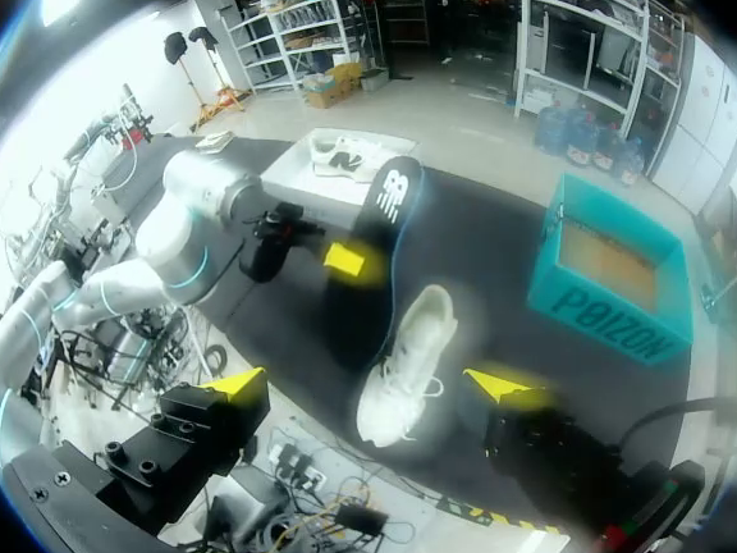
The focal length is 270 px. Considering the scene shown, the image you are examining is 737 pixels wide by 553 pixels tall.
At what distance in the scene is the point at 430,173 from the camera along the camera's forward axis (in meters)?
0.729

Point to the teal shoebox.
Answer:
(605, 279)

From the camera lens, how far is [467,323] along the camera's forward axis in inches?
19.62

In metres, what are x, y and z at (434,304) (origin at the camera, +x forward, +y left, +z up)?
(0.434, -0.108, -0.045)

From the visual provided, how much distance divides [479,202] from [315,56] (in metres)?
3.823

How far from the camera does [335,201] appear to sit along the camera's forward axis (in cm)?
59.2

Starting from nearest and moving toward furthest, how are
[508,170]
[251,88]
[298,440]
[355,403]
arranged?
[355,403]
[298,440]
[508,170]
[251,88]

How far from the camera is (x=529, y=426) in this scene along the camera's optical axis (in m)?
0.054

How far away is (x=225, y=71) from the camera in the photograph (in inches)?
126.51

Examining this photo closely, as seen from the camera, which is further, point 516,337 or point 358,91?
point 358,91

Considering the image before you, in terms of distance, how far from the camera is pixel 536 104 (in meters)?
1.919

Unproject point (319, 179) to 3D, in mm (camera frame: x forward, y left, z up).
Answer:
(790, 152, 299)

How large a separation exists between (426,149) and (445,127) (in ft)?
1.413

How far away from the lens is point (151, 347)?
54.12 inches

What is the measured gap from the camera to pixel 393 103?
2.573m

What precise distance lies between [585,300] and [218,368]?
1.676 m

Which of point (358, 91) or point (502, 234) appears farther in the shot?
point (358, 91)

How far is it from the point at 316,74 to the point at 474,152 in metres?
2.072
